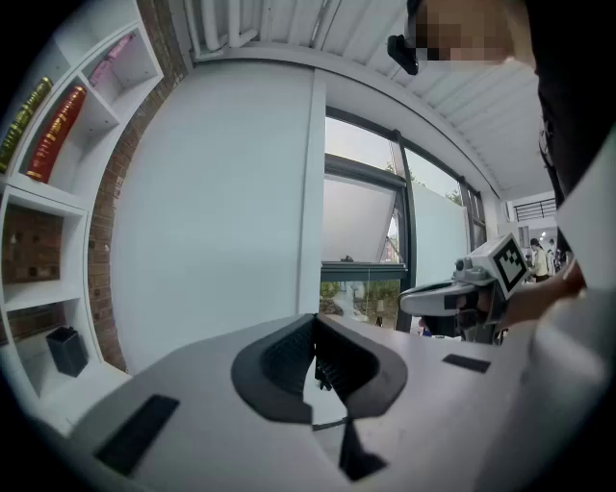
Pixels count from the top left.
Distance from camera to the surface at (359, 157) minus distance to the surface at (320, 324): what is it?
About 1116 millimeters.
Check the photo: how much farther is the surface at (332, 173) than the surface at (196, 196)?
About 534 millimeters.
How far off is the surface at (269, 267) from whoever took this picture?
About 606 millimeters.
